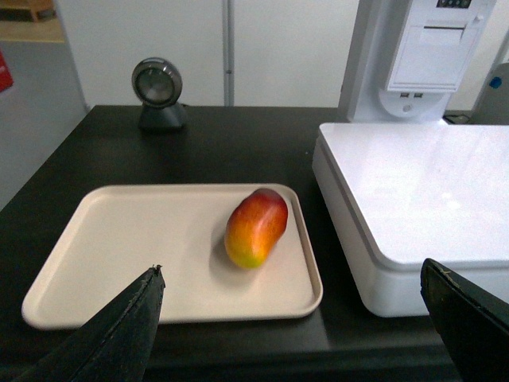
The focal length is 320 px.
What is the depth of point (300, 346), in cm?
30.7
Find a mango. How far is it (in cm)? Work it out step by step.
Location: (257, 223)
Opposite edges: (233, 212), (277, 241)
Span in pixels = √((277 − 233)² + (241 − 212)²) = 53 px
Actual span ≈ 6.0 cm
Depth = focal length × actual span / span in pixels = 320 × 6.0 / 53 = 36.2 cm
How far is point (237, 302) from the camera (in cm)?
33.7
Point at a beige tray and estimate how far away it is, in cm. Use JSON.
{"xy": [124, 230], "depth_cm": 41.8}
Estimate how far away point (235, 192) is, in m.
0.485
